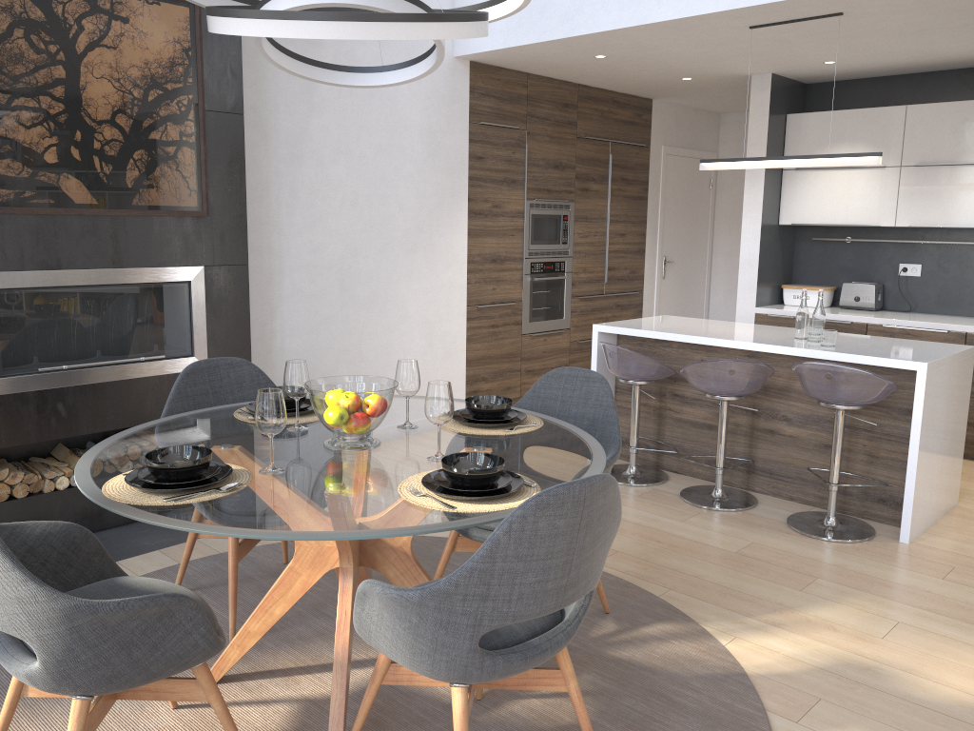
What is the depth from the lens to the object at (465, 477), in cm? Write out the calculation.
Opposite edges: (423, 478), (522, 478)
Actual size across the view ≈ 24.8 cm
Apparent size = 522 − 423 = 99 px
Focal length ≈ 840 px
Distance from the camera = focal length × actual size / apparent size = 840 × 24.8 / 99 = 210.4 cm
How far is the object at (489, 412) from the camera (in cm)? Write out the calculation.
Opposite edges: (453, 415), (525, 415)
Actual size across the view ≈ 24.3 cm
Apparent size = 525 − 453 = 72 px
Distance from the camera = focal length × actual size / apparent size = 840 × 24.3 / 72 = 283.5 cm
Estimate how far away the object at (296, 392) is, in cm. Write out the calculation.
Opposite edges: (298, 358), (295, 431)
Actual size across the view ≈ 23.3 cm
Apparent size = √((298 − 295)² + (431 − 358)²) = 73 px
Distance from the camera = focal length × actual size / apparent size = 840 × 23.3 / 73 = 268.1 cm
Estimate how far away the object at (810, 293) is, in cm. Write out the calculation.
Opposite edges: (782, 295), (833, 297)
Actual size across the view ≈ 38.4 cm
Apparent size = √((833 − 782)² + (297 − 295)²) = 51 px
Distance from the camera = focal length × actual size / apparent size = 840 × 38.4 / 51 = 632.5 cm
